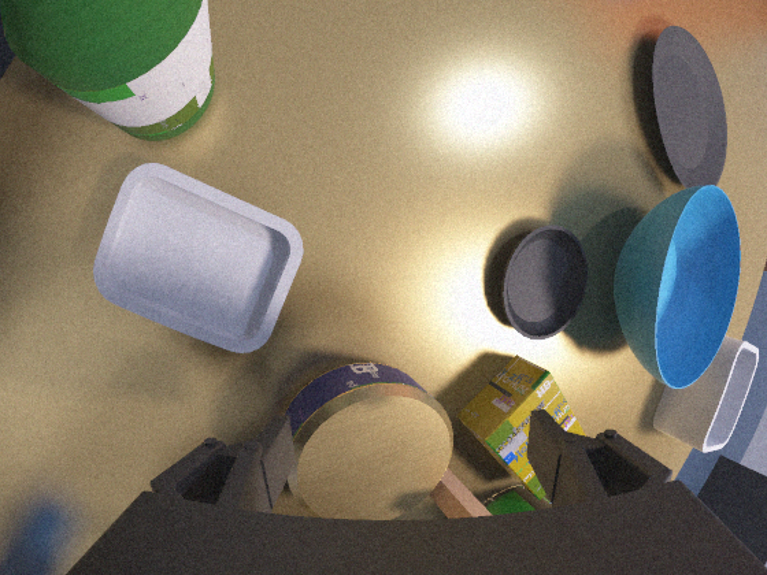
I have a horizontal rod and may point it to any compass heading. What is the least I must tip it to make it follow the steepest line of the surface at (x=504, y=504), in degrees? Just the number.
90
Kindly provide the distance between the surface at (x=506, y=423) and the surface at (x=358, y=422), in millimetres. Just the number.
87
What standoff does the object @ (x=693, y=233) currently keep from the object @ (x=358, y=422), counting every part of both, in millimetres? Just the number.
132
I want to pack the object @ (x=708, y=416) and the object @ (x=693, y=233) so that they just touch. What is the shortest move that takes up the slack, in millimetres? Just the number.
43
